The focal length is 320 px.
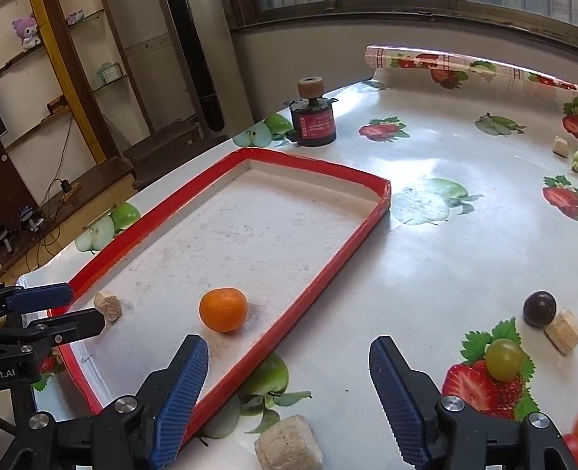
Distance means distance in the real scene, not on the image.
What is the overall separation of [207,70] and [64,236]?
125.9 centimetres

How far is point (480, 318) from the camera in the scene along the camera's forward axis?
0.628 feet

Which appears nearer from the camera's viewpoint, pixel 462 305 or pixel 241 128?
pixel 462 305

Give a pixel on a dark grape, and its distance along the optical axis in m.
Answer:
(539, 309), 0.163 m

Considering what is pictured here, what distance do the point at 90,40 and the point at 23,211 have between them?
3.637ft

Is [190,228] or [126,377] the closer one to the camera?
[126,377]

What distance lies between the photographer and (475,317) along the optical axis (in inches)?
7.63

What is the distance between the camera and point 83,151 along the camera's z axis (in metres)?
1.727

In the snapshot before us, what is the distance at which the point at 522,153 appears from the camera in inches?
13.25

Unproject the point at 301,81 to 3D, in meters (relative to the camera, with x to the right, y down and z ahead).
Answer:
(0.016, -0.197, 0.378)

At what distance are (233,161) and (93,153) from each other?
6.199 feet

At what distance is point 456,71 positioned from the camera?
48.5 cm

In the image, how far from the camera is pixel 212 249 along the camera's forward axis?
29.8 centimetres

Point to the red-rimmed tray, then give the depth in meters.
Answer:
(320, 285), 0.222 meters

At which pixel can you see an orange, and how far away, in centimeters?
(223, 309), 20.9 centimeters

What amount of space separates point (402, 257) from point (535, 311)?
4.62 inches

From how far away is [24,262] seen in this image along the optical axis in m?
1.274

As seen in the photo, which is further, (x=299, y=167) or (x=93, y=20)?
(x=93, y=20)

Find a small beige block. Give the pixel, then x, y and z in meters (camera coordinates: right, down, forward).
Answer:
(108, 305), at (-0.158, 0.059, 0.244)

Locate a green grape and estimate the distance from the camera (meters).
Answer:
[505, 358], 0.148 meters

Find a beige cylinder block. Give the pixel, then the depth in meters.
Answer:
[287,450], 0.130 meters

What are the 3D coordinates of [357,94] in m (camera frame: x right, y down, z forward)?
(0.126, -0.265, 0.550)

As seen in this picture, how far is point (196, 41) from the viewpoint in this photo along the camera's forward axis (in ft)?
5.163
